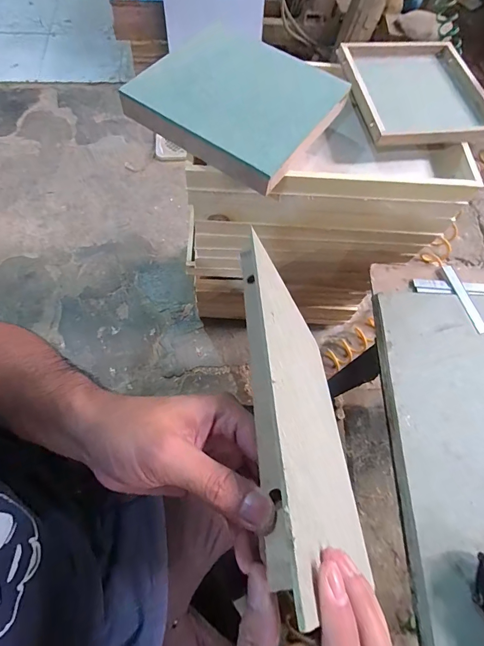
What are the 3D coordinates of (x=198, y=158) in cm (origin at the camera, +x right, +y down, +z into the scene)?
(-5.6, -21.4, 42.6)

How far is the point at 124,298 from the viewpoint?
95.2 centimetres

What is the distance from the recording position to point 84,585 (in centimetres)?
31.6

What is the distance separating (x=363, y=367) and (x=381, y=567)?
1.649 ft

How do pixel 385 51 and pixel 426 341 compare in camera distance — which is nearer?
pixel 426 341

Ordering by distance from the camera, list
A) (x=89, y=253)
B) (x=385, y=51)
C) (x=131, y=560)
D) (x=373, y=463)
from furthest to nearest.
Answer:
(x=89, y=253) > (x=373, y=463) > (x=385, y=51) > (x=131, y=560)

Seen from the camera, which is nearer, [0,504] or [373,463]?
[0,504]

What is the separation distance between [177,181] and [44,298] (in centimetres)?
54.6

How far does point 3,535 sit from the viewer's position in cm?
24.5

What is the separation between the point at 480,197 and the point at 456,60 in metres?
0.769

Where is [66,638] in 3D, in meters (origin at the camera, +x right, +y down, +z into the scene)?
(-0.139, 0.247, 0.290)

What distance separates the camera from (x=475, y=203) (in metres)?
1.125

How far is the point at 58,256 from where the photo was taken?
0.970 metres

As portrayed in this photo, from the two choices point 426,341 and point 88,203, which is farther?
point 88,203

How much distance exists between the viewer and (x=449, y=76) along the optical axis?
530 mm

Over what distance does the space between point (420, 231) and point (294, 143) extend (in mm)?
255

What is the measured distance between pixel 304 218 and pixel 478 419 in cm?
33.9

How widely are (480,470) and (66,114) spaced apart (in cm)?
151.0

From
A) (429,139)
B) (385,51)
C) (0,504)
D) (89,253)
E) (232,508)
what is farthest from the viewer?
(89,253)

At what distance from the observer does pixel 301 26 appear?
111.5 cm

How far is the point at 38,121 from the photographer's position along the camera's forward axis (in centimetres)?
115.2

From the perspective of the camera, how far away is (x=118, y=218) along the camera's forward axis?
40.51 inches

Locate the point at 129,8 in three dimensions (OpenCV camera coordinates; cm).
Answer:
(-34.7, -96.8, 97.1)
